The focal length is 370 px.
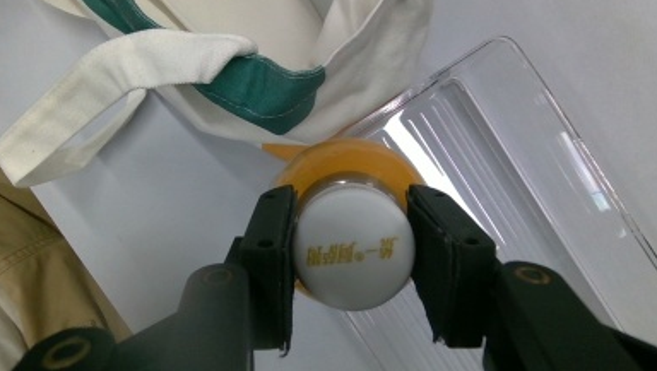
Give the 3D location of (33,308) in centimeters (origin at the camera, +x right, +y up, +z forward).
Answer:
(-28.3, -11.8, 34.3)

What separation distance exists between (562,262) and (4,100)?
448mm

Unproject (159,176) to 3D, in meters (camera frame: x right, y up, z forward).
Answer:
(-0.130, 0.007, 0.284)

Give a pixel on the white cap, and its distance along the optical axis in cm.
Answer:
(349,255), 8.7 cm

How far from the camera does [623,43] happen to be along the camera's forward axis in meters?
0.275

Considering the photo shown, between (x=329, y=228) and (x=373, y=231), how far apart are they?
0.010 m

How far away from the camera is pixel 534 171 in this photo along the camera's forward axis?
0.278 meters

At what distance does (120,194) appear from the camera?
0.285 meters

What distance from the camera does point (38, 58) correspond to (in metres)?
0.284

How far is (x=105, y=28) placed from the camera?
243 mm

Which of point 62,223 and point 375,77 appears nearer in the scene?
point 375,77

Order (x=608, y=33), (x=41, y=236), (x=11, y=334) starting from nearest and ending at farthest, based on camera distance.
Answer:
(x=608, y=33), (x=11, y=334), (x=41, y=236)

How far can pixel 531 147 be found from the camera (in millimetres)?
277

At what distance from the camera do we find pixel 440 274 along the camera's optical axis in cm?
8.1

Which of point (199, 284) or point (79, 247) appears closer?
point (199, 284)

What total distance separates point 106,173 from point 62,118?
96 millimetres

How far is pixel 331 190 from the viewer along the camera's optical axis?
87 mm

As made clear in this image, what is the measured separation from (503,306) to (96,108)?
20.4 centimetres
